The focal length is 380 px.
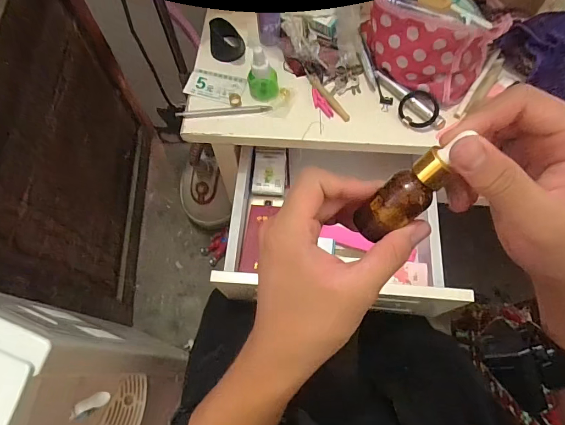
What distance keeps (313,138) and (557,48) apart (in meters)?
0.355

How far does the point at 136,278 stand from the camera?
121.3 cm

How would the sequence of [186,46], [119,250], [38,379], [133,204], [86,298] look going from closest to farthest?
[38,379] → [186,46] → [86,298] → [119,250] → [133,204]

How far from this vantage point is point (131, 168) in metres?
1.241

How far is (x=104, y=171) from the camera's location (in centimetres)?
107.6

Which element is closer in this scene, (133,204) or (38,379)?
(38,379)

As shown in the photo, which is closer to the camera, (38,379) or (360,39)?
(38,379)

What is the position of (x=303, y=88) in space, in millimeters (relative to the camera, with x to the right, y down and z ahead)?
(31, -186, 567)

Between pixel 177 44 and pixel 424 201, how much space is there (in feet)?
2.237

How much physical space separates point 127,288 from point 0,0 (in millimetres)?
782

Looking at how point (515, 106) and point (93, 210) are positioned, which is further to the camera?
point (93, 210)

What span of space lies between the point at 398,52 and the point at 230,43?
0.831ft

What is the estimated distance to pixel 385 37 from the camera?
52.0 cm

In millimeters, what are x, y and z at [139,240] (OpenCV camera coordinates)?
(-488, 97, 1285)

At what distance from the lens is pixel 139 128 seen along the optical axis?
126.4 centimetres

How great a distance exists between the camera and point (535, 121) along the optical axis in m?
0.192

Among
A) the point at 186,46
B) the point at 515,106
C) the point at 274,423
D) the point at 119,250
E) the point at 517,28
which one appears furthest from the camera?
the point at 119,250

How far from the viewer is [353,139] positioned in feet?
1.768

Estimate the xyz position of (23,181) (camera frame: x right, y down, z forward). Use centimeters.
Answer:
(-51.9, -6.1, 75.4)

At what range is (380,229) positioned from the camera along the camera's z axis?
234mm

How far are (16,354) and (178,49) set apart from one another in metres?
0.595

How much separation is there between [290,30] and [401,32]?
172 mm

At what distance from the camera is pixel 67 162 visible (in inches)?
35.91
